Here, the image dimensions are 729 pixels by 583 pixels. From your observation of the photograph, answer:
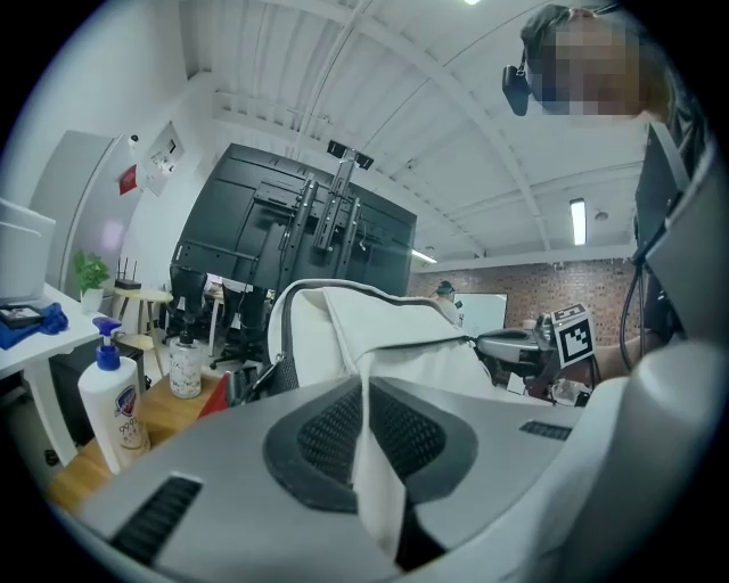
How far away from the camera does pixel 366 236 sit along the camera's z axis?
2.663 ft

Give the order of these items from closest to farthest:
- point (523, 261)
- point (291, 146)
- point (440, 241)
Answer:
point (291, 146), point (523, 261), point (440, 241)

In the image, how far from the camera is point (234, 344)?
1543mm

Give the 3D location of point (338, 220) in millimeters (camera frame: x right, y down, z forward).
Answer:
(-114, -310, 748)

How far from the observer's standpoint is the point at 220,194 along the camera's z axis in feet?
2.03

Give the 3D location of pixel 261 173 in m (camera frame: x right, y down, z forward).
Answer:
(-0.514, -0.577, 0.694)

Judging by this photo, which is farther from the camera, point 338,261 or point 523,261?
point 523,261

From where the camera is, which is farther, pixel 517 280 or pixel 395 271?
pixel 517 280

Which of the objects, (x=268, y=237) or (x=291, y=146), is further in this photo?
(x=291, y=146)

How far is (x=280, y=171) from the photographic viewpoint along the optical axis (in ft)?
2.40

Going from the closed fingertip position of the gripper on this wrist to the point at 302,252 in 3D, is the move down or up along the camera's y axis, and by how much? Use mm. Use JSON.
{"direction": "up", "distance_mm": 214}

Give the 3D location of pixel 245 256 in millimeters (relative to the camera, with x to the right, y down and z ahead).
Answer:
(-510, -136, 651)

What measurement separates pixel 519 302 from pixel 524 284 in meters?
0.41

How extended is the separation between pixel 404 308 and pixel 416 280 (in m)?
5.70

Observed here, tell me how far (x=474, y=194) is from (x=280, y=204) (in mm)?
2805

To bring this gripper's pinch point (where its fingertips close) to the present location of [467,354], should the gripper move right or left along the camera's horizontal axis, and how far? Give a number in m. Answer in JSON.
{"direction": "right", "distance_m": 0.138}

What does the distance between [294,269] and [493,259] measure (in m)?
4.57

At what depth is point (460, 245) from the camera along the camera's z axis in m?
3.92

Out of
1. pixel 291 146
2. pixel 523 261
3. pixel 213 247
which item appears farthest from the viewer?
pixel 523 261

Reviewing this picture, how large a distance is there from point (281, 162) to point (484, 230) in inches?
149.17

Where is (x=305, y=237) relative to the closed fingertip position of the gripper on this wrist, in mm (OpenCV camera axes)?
(-268, -282, 622)

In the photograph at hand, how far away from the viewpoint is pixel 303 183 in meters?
0.77

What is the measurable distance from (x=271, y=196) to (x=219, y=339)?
2.09 m

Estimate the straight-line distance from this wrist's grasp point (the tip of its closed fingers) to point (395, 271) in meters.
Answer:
0.91

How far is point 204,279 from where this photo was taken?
1525 millimetres

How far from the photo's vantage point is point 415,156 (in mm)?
1868

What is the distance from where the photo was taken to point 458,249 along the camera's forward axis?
418.1 cm
